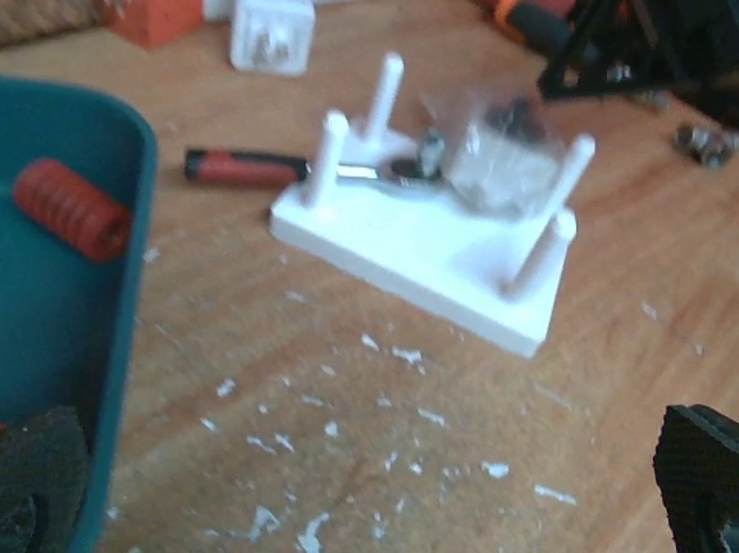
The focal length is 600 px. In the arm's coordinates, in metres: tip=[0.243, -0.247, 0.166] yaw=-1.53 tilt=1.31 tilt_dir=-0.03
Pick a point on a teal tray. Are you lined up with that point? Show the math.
Teal tray: at (2, 311)
Where the gripper would land if lowered vertically: below the image
Gap right in the image ≈ -0.132 m
Gap up in the image ≈ 0.121 m
Image right, in the arm's axes = (cos(yaw), sin(yaw)) = (cos(-1.53), sin(-1.53)) = (0.041, -0.999)
Image up, in the arm's axes = (-sin(yaw), cos(yaw)) = (0.999, 0.041)
Move = gap right × image right + gap up × image up = -0.132 × (0.041, -0.999) + 0.121 × (0.999, 0.041) = (0.115, 0.137) m
Target = tip + move = (0.243, -0.247) + (0.115, 0.137) = (0.358, -0.110) m
Length of the move = √(0.115² + 0.137²) = 0.179 m
Lined up (within 0.02 m)? 0.179 ≥ 0.02, so no
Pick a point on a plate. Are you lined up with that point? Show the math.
Plate: at (401, 237)
Where the gripper would land if lowered vertically: below the image
Gap right in the image ≈ 0.047 m
Gap up in the image ≈ 0.197 m
Image right, in the arm's axes = (cos(yaw), sin(yaw)) = (cos(-1.53), sin(-1.53)) = (0.041, -0.999)
Image up, in the arm's axes = (-sin(yaw), cos(yaw)) = (0.999, 0.041)
Move = gap right × image right + gap up × image up = 0.047 × (0.041, -0.999) + 0.197 × (0.999, 0.041) = (0.199, -0.039) m
Target = tip + move = (0.243, -0.247) + (0.199, -0.039) = (0.442, -0.286) m
Length of the move = √(0.199² + (-0.039)²) = 0.203 m
Lined up (within 0.02 m)? 0.203 ≥ 0.02, so no
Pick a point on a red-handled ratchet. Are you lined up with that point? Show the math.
Red-handled ratchet: at (248, 168)
Where the gripper would land if lowered vertically: below the image
Gap right in the image ≈ -0.042 m
Gap up in the image ≈ 0.219 m
Image right, in the arm's axes = (cos(yaw), sin(yaw)) = (cos(-1.53), sin(-1.53)) = (0.041, -0.999)
Image up, in the arm's axes = (-sin(yaw), cos(yaw)) = (0.999, 0.041)
Move = gap right × image right + gap up × image up = -0.042 × (0.041, -0.999) + 0.219 × (0.999, 0.041) = (0.217, 0.051) m
Target = tip + move = (0.243, -0.247) + (0.217, 0.051) = (0.460, -0.196) m
Length of the move = √(0.217² + 0.051²) = 0.223 m
Lined up (within 0.02 m)? 0.223 ≥ 0.02, so no
